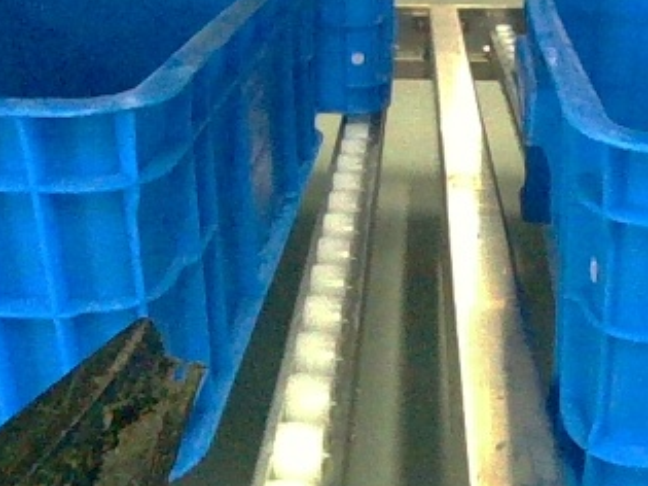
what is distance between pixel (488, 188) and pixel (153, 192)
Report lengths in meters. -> Roughly 0.334 m
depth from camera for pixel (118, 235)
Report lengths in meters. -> Roughly 0.304 m
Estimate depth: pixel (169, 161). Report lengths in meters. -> Roughly 0.312 m
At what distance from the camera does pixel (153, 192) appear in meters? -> Roughly 0.305 m
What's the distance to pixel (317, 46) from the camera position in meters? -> Roughly 0.717 m
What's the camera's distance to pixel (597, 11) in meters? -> Roughly 0.535 m
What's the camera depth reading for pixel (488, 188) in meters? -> Roughly 0.587 m
